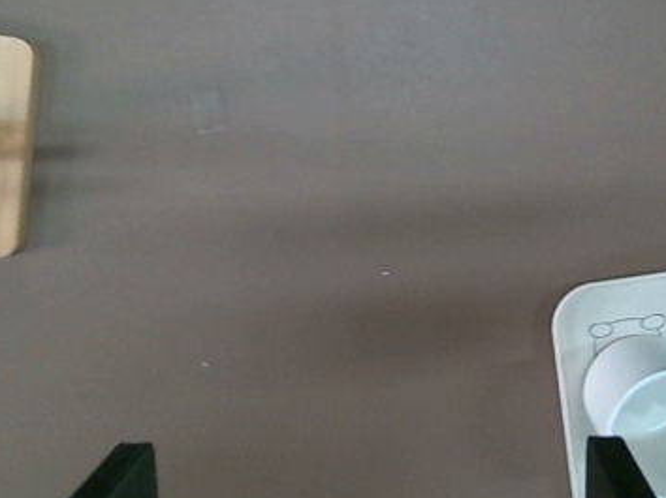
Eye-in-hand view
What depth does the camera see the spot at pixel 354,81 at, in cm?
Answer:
Maybe 52.1 cm.
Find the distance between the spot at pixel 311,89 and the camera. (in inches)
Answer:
Roughly 20.7 in.
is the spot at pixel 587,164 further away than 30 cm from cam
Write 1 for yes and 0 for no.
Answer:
1
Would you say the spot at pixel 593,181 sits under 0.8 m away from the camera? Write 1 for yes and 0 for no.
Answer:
1
